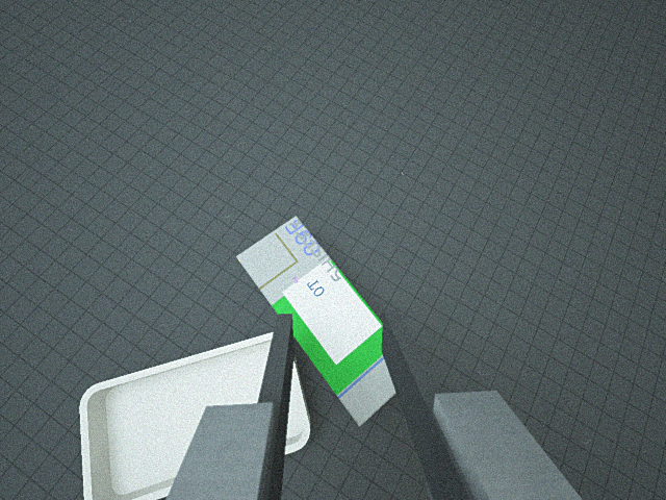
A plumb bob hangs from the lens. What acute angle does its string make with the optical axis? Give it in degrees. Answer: approx. 18 degrees
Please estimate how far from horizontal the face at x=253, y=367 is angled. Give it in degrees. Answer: approx. 0 degrees
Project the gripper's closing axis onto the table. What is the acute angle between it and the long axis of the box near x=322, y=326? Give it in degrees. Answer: approx. 54 degrees
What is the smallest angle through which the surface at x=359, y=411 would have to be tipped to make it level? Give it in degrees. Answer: approx. 1 degree
